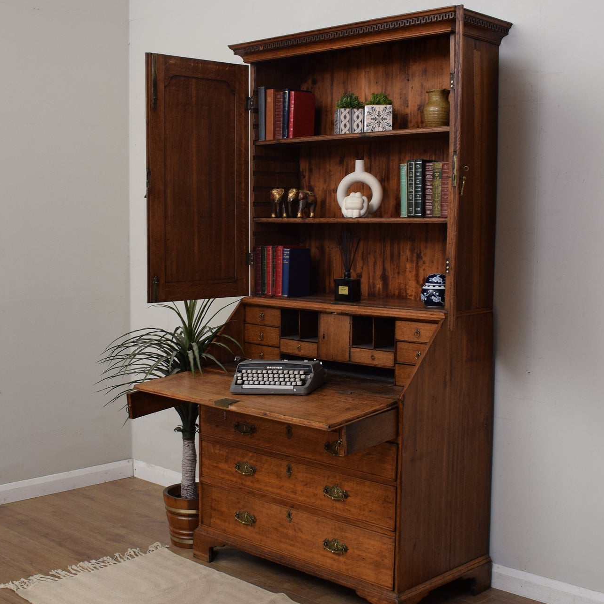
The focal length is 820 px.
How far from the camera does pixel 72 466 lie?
14.8 feet

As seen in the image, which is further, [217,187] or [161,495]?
[161,495]

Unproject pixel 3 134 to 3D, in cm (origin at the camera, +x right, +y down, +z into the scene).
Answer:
(-150, -84, 415)

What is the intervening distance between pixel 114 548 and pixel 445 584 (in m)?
1.46

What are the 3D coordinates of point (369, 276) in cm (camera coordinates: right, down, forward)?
(29, -11, 357)

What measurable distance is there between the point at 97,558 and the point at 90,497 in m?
0.90

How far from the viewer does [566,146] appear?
2.98 metres

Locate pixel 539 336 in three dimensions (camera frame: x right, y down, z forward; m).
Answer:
(0.90, 0.13, 3.09)

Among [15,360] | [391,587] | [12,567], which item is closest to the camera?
[391,587]

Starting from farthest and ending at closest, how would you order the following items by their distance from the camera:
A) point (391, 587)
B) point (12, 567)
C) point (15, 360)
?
point (15, 360) → point (12, 567) → point (391, 587)

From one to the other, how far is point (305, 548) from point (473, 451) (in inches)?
29.4

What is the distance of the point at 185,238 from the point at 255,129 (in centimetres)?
61

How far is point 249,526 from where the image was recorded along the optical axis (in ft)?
10.9

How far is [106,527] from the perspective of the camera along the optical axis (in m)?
3.87

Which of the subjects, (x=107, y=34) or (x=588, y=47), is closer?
(x=588, y=47)

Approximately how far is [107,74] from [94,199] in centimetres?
70

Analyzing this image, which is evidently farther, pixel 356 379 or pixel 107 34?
pixel 107 34

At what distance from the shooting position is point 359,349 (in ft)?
10.5

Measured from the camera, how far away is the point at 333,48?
3234 millimetres

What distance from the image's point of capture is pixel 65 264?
4422 millimetres

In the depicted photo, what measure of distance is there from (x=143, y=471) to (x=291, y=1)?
8.70 ft

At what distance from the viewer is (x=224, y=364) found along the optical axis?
3.53 meters

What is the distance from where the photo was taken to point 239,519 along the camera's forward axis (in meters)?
3.35
